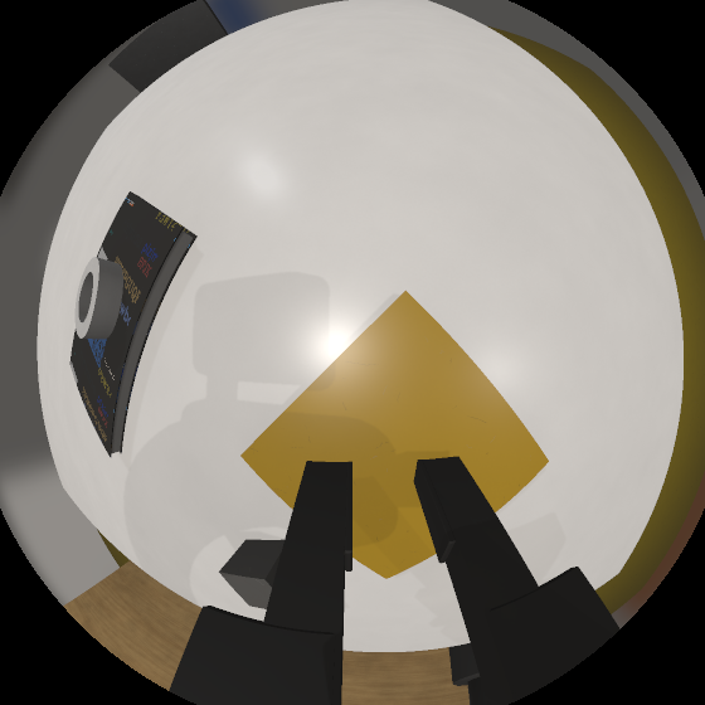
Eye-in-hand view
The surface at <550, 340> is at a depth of 74mm.
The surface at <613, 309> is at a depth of 66mm.
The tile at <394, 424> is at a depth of 76mm.
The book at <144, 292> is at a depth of 89mm.
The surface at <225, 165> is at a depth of 96mm.
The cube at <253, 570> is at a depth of 67mm.
